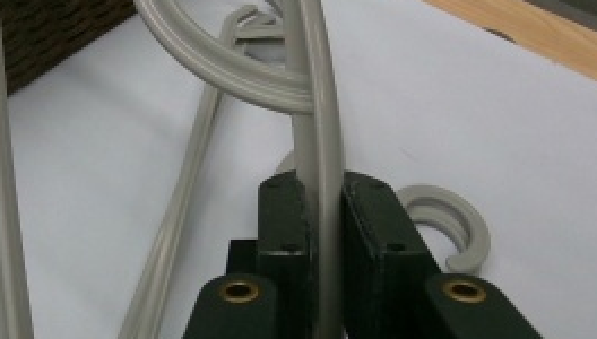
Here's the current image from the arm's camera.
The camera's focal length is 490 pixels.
Question: quick q: the spot at pixel 394,310 under 20 cm from the cam? Yes or no?
Answer: yes

Question: quick q: the spot at pixel 555,310 under 20 cm from the cam? Yes or no?
Answer: no

Question: quick q: the spot at pixel 118,89 under 70 cm from the cam? Yes or no?
Answer: yes

Question: quick q: the spot at pixel 179,1 under 100 cm from the cam? Yes or no?
Answer: yes

Question: quick q: the spot at pixel 584,159 under 55 cm from the cam? Yes or no?
Answer: yes

Question: quick q: the spot at pixel 105,292 under 40 cm from the cam? Yes or no?
Answer: yes

Question: How far is the spot at pixel 353,157 from where the picture was taken?
Answer: ~34 cm

